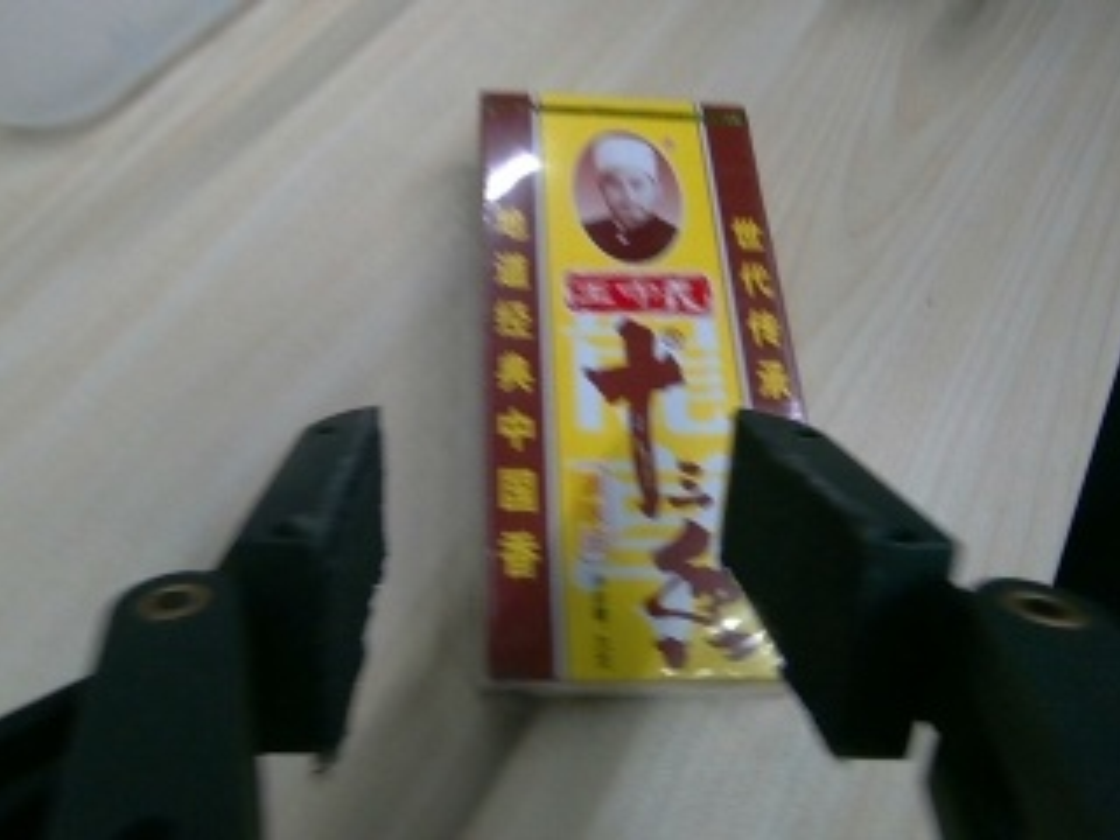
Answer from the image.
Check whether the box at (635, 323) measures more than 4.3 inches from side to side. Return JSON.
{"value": false}
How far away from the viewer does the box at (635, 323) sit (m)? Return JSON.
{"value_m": 0.143}
